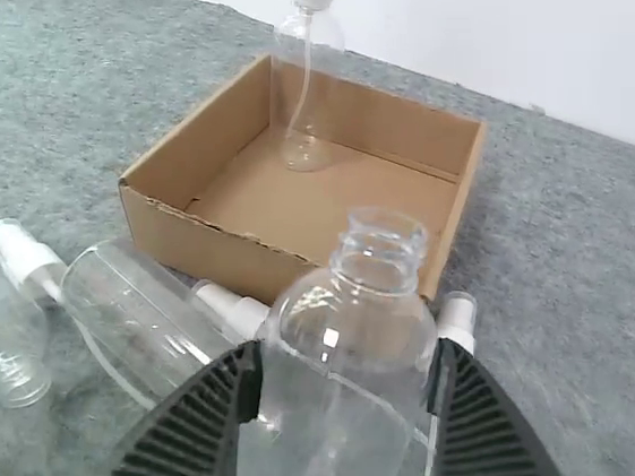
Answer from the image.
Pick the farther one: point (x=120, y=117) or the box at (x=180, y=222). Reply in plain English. My answer is point (x=120, y=117).
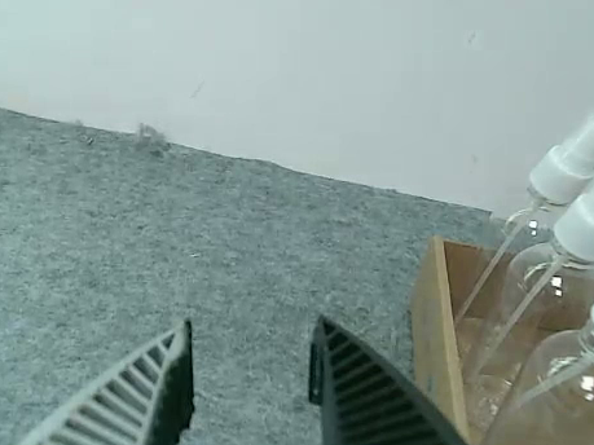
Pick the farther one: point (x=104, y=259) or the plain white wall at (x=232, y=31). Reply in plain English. My answer is the plain white wall at (x=232, y=31).
